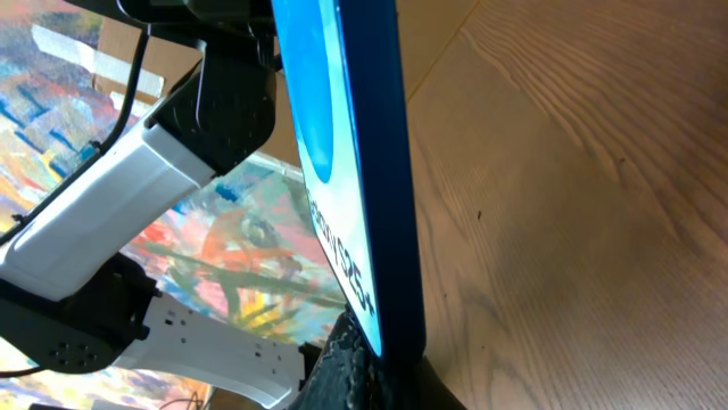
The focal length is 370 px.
In camera coordinates, the surface at (61,360) has a depth of thirty-one centimetres.
Measured from the camera, the surface at (43,92) is seventy-eight centimetres away.
The distance between the lens and the surface at (145,232) is one hundred three centimetres.
Of the surface at (661,144) and the surface at (321,391), the more distant from the viewpoint is the surface at (661,144).
The surface at (267,265) has a depth from the camera of one hundred sixteen centimetres.
Looking through the camera, the surface at (650,302) is about thirty centimetres away.
